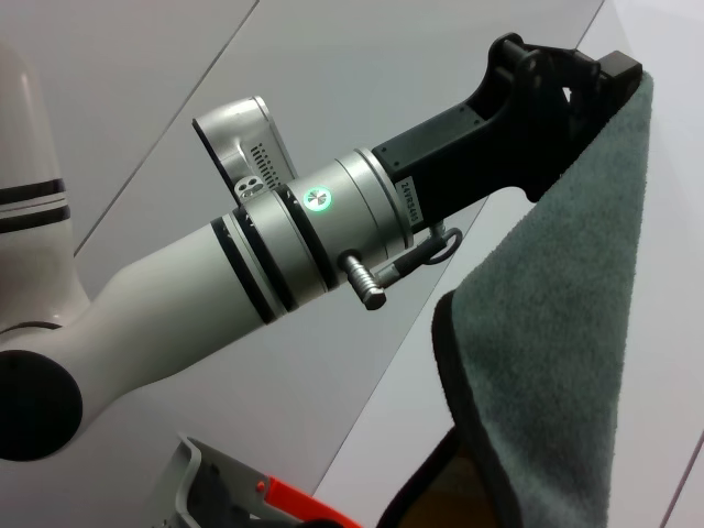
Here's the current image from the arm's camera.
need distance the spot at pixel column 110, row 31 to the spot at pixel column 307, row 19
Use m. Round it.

About 0.22 meters.

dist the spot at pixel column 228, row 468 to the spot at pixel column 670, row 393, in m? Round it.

About 0.41 meters.

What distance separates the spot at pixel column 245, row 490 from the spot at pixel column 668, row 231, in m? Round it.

About 0.50 meters.

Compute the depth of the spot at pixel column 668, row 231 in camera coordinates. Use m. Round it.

About 0.71 meters.

